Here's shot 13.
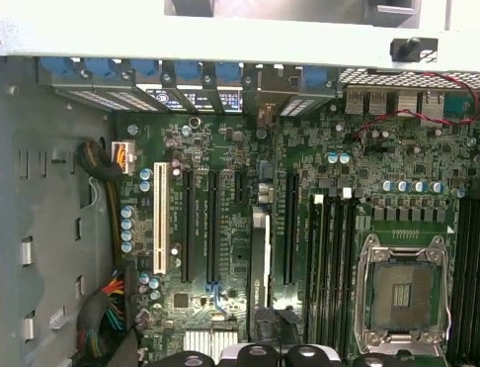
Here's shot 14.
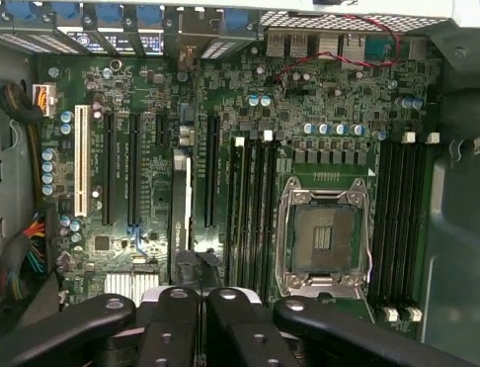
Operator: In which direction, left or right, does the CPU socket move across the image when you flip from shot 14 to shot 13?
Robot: right
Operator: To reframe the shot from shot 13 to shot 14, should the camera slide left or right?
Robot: right
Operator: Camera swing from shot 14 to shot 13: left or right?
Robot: left
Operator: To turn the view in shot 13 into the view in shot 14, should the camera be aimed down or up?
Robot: down
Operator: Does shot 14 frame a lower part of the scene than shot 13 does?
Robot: yes
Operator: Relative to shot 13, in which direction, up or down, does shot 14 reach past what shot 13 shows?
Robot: down
